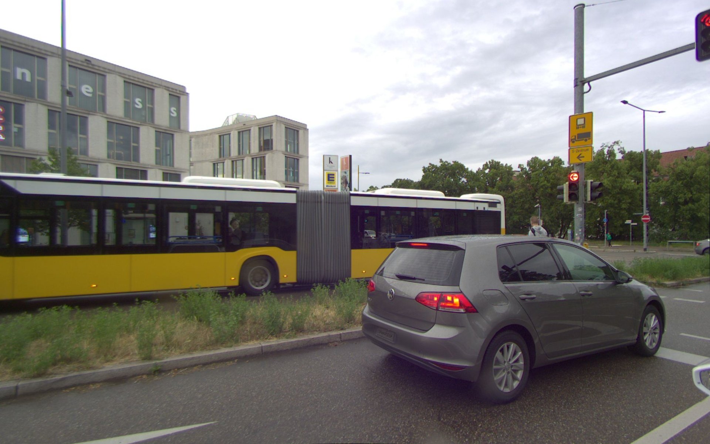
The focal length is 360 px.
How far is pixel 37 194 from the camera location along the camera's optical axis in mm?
7826

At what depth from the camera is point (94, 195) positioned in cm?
821

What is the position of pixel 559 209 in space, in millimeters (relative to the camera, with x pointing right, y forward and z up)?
(32781, 59057, 2278)

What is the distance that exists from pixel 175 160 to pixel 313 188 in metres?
33.3

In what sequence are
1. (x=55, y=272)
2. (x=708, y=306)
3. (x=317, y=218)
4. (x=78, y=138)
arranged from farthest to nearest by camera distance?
(x=78, y=138) > (x=317, y=218) > (x=55, y=272) > (x=708, y=306)

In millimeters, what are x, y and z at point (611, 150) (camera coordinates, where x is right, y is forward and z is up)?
(35621, 51076, 10038)

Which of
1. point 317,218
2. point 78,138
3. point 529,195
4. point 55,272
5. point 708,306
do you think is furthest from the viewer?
point 529,195

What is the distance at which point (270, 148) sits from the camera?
49.4 meters

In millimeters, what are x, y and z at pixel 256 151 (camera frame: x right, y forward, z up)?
(-14204, 50830, 9859)

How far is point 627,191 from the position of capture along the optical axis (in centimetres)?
4712

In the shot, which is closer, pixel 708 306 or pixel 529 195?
pixel 708 306

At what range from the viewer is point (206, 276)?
30.0ft

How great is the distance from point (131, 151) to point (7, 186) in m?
31.6

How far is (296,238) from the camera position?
12303 mm

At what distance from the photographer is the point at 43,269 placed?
7775 millimetres

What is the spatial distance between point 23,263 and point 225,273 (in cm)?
403

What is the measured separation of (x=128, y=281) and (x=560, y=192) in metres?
11.8

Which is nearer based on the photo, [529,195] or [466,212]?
[466,212]

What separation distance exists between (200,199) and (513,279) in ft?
26.3

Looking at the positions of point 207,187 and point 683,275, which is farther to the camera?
point 683,275

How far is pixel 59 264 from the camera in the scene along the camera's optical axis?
7.89 m

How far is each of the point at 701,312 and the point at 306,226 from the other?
876 cm

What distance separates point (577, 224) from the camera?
169 ft
